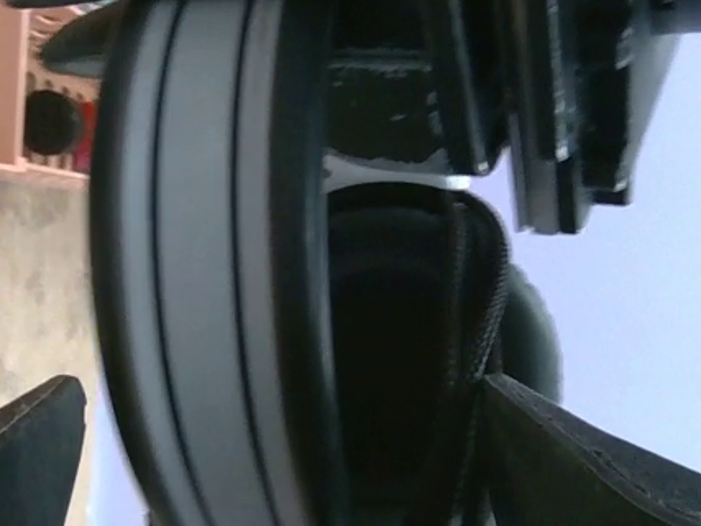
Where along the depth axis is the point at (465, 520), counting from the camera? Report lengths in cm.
Roughly 13.2 cm
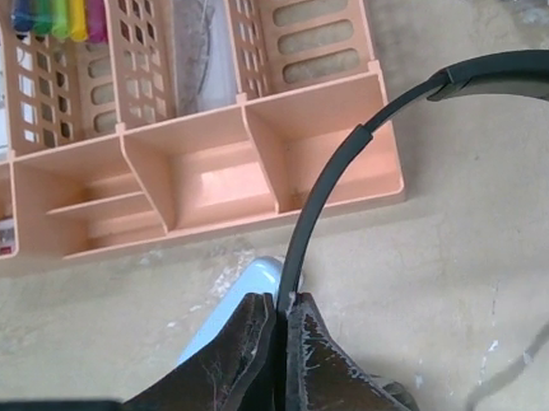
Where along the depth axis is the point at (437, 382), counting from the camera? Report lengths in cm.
Roughly 35.7 cm
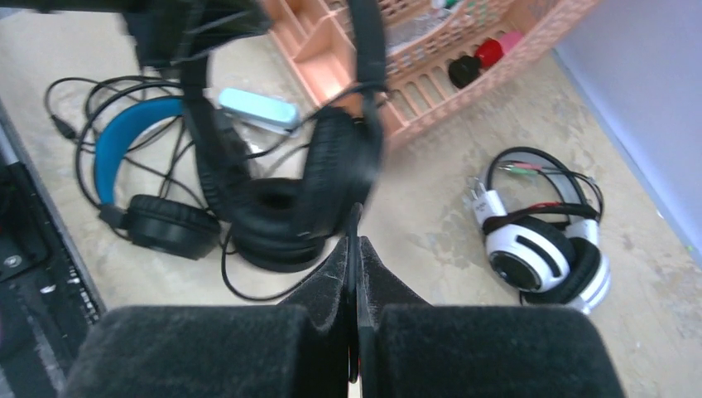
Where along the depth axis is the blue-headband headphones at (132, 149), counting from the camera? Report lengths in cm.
Roughly 46.2 cm
